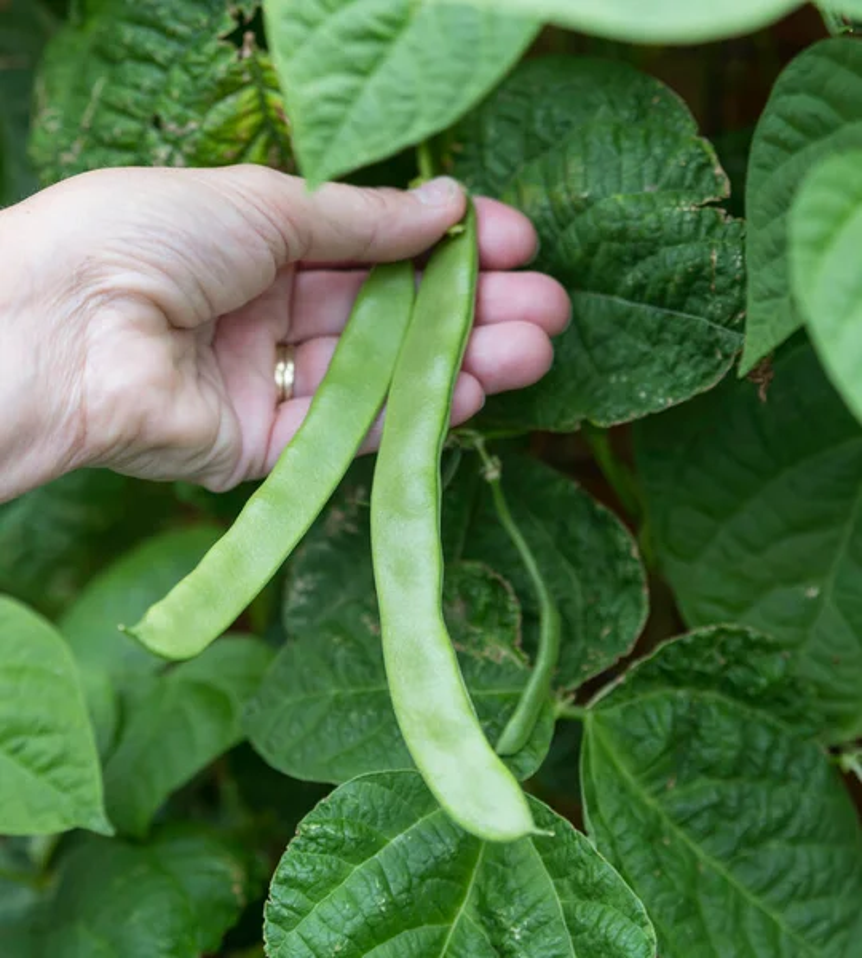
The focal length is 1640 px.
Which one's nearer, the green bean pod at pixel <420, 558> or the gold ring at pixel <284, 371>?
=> The green bean pod is nearer.
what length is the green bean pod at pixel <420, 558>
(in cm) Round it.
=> I'd put the green bean pod at pixel <420, 558> at 17 cm.
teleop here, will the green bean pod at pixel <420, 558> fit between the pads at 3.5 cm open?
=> Yep
